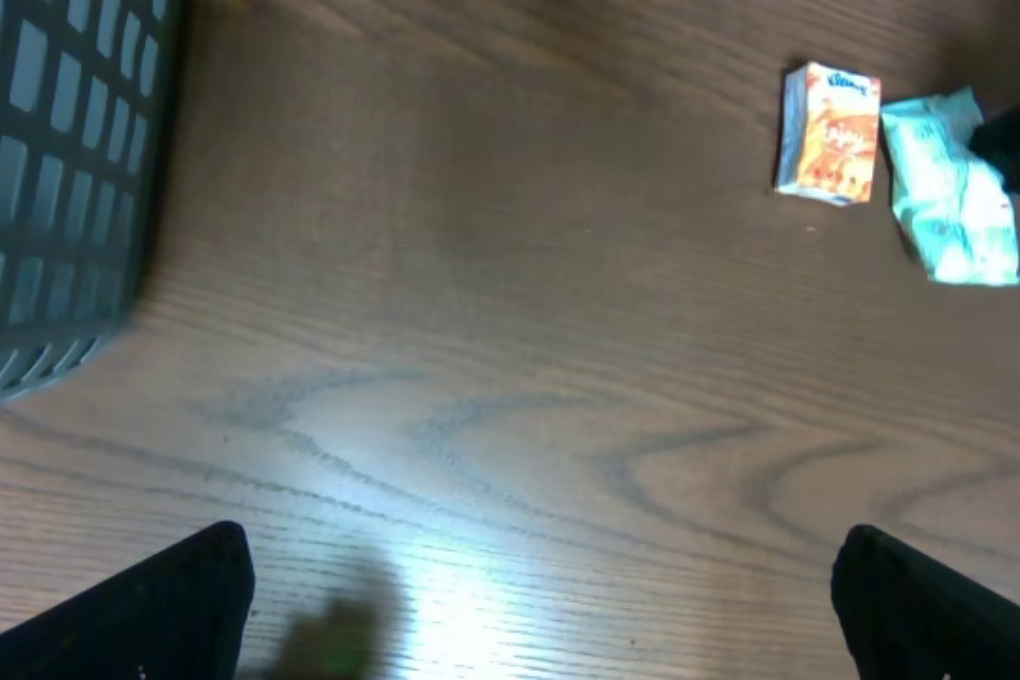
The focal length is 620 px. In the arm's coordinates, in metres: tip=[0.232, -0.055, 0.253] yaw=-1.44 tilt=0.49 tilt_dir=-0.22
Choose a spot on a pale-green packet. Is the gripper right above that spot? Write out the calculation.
Pale-green packet: pixel (952, 189)
Where the gripper would land: (456, 398)
Offset right in the picture ≈ 0.294 m
Offset up in the picture ≈ 0.128 m
Picture right, in the arm's axes = (cos(yaw), sin(yaw)) = (cos(-1.44), sin(-1.44)) = (0.130, -0.991)
Picture up, in the arm's axes = (-sin(yaw), cos(yaw)) = (0.991, 0.130)
Move = offset right * picture right + offset up * picture up = 0.294 * (0.130, -0.991) + 0.128 * (0.991, 0.130) = (0.165, -0.275) m
Target = tip + move = (0.232, -0.055) + (0.165, -0.275) = (0.397, -0.330) m
Length of the move = sqrt(0.165^2 + (-0.275)^2) = 0.321 m
Lined up (within 0.02 m)? 0.321 >= 0.02, so no
